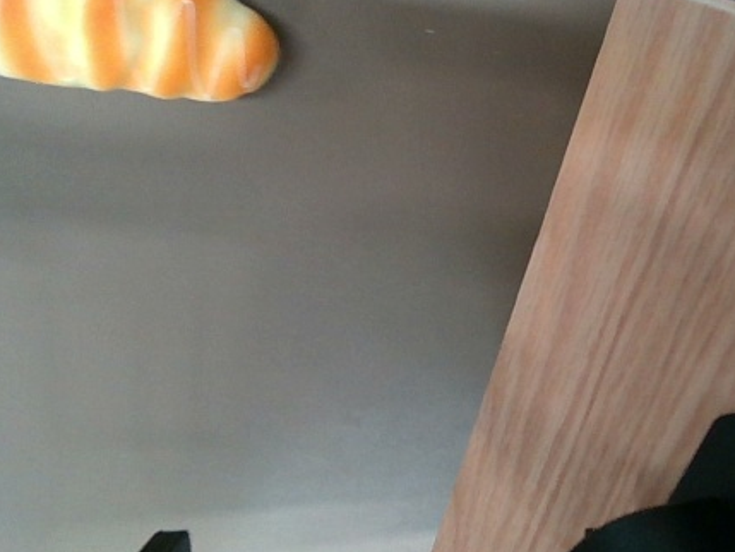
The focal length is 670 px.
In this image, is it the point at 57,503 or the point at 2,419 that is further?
the point at 57,503

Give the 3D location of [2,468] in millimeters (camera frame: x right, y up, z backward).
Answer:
(-208, -111, -398)

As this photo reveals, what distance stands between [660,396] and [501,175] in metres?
0.240

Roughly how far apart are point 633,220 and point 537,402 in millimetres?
58

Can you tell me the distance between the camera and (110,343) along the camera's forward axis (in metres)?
0.370

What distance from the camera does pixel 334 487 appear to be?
47.1 cm

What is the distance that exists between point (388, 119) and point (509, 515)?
0.696ft

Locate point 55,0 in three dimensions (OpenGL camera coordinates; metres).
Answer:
(-0.110, 0.098, -0.250)

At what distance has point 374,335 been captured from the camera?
40.7cm

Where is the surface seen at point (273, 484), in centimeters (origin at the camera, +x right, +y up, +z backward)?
(-6.3, -14.1, -45.4)

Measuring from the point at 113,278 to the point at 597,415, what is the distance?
0.267 metres

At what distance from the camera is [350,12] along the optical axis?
307 millimetres

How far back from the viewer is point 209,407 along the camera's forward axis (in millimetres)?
407

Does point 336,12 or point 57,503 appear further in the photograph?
point 57,503

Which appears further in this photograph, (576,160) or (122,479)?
(122,479)

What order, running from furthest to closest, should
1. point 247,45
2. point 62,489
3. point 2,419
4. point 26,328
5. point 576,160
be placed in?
point 62,489 → point 2,419 → point 26,328 → point 247,45 → point 576,160

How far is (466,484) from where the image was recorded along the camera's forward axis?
8.30 inches

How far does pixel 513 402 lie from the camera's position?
0.634ft

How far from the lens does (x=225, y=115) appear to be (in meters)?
0.319

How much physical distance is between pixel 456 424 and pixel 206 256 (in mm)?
216

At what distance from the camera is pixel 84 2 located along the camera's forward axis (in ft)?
0.824

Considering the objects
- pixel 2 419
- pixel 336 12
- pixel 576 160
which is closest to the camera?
pixel 576 160

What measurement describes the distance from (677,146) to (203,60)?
0.650ft
